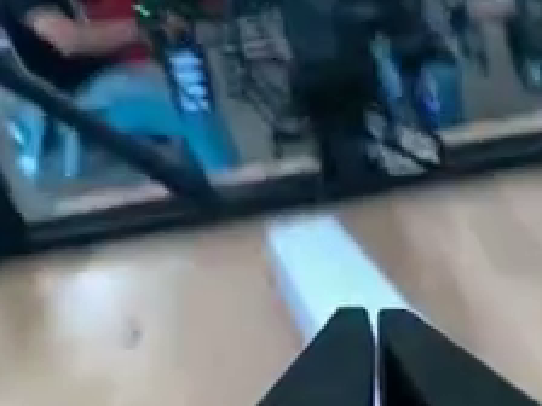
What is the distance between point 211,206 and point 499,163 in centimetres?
28.4

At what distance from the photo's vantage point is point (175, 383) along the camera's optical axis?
19.80 inches

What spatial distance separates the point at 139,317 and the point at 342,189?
25.5 centimetres

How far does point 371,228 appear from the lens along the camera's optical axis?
68.9 centimetres

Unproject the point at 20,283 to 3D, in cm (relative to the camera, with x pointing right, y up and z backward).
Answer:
(-23.3, -7.6, -74.2)

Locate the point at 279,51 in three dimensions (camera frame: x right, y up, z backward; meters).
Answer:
(0.007, 0.114, -0.603)

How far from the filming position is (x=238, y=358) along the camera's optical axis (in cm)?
51.8

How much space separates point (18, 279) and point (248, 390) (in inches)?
14.30

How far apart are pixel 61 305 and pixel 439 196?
0.350 metres

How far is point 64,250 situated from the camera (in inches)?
31.71

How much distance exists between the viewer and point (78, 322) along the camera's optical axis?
0.630 metres

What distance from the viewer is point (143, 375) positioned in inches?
20.57

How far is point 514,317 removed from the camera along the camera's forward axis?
0.490 metres

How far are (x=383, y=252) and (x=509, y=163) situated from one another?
0.646 ft

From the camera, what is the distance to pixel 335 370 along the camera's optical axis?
0.275 feet

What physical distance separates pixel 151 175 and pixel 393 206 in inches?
9.59

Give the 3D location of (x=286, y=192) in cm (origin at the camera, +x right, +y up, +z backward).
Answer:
(1.6, 1.0, -77.5)

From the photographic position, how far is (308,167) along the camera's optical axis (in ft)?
2.675
